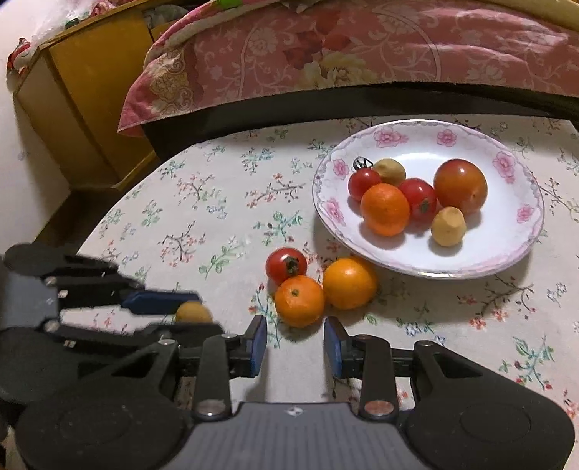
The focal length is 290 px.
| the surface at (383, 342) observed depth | 9.1 centimeters |
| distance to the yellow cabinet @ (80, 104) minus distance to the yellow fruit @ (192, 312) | 39.4 centimeters |
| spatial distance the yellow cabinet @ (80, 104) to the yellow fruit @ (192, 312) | 76.3 centimeters |
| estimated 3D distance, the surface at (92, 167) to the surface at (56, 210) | 36.7 centimeters |
